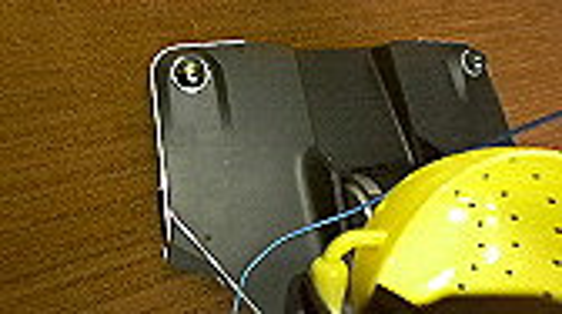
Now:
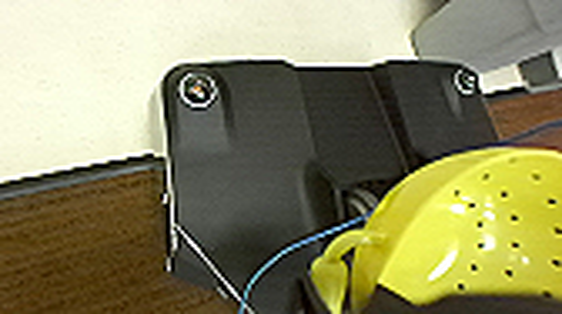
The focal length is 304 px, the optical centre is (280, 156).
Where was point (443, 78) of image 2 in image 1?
[449, 59]
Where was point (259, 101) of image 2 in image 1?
[255, 85]
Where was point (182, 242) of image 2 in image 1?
[175, 229]
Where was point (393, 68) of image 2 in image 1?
[396, 48]
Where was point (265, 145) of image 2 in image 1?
[262, 130]
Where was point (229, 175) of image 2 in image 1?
[224, 161]
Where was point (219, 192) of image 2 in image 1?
[213, 178]
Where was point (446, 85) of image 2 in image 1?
[452, 66]
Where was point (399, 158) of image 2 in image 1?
[402, 143]
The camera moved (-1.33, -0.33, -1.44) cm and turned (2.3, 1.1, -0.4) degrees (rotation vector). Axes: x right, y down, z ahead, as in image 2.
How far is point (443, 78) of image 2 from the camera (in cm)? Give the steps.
In image 1: (449, 59)
Lens distortion: small
Without the rotation = (449, 59) rotated by (-2.3, -1.1, 0.4) degrees = (440, 74)
Parallax in y = 74 − 78 = -4 px, too small to triangulate
Depth by eye ≈ 62.4 cm
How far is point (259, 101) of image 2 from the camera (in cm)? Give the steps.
In image 1: (255, 85)
Lens distortion: small
Without the rotation = (255, 85) rotated by (-2.3, -1.1, 0.4) degrees = (250, 97)
Parallax in x = 250 − 259 = -9 px, too small to triangulate
Depth by eye ≈ 48.7 cm
